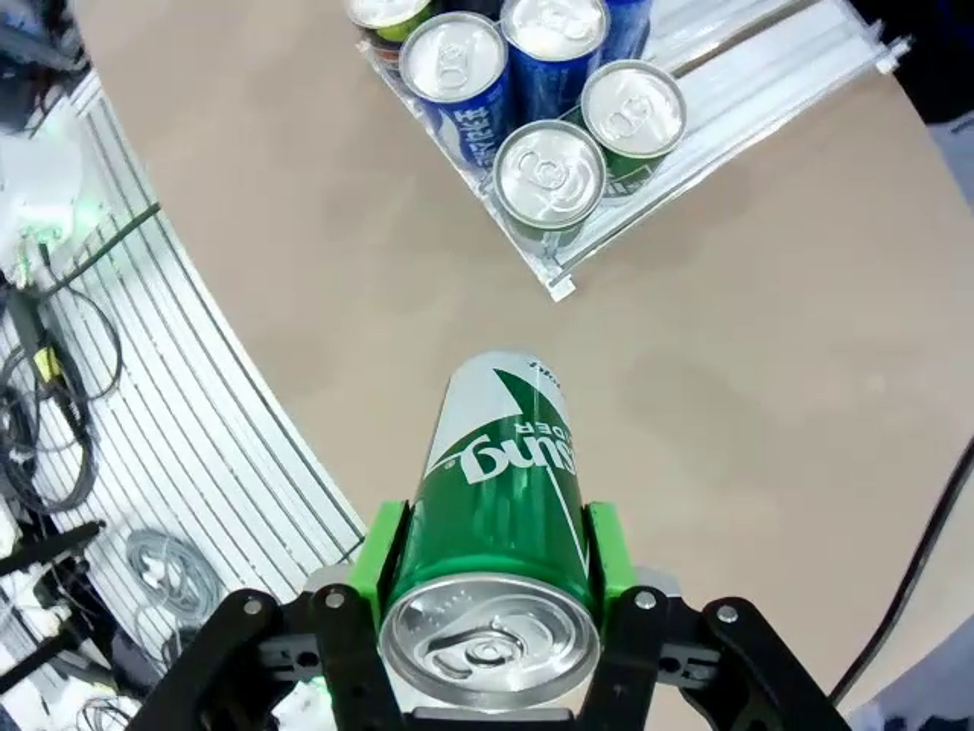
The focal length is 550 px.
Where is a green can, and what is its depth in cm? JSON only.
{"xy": [489, 631], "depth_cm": 10.4}
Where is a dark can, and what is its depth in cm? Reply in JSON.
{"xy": [556, 37], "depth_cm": 22.8}
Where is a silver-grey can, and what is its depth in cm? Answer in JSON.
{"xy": [550, 168], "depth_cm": 23.9}
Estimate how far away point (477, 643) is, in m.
0.105
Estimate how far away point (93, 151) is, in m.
0.552
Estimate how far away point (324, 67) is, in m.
0.380
